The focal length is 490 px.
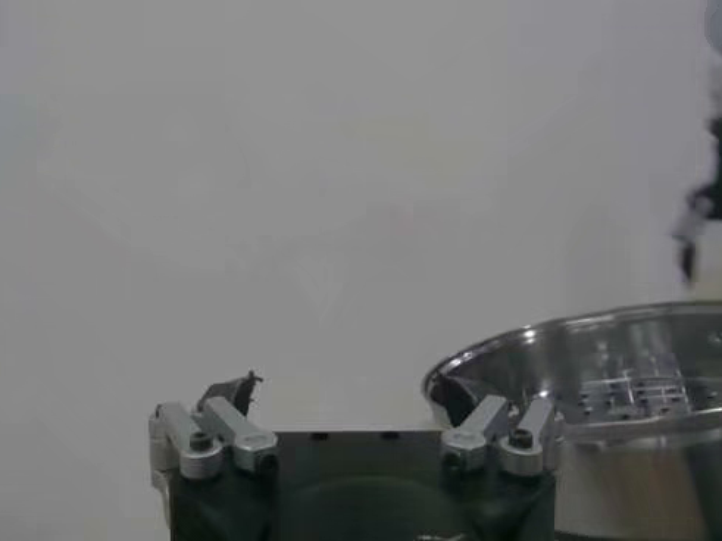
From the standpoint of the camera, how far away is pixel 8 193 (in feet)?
1.83

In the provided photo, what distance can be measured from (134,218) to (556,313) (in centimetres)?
61.0

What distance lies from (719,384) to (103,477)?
0.70 meters

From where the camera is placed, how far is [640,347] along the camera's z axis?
1.670 feet

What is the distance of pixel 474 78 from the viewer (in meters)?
0.70

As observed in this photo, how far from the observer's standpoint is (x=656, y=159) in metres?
0.79

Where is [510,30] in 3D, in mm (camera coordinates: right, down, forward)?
(211, -340, 710)

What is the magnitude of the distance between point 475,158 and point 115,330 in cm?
54.5

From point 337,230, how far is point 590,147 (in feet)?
1.35

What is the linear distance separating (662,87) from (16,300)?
96.9 centimetres

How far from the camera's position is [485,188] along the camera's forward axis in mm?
718

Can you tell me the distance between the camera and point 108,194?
586 millimetres

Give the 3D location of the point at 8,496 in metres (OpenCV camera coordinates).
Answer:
(-0.453, 0.290, 0.576)

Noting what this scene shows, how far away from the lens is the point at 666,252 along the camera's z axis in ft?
2.62

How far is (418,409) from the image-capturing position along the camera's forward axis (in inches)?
27.24

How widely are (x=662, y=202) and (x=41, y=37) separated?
35.68 inches

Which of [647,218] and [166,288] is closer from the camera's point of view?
[166,288]

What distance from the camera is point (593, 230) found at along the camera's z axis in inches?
30.16

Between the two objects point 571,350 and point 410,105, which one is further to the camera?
point 410,105

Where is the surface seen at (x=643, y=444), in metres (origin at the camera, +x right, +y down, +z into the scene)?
(0.144, 0.089, 0.259)
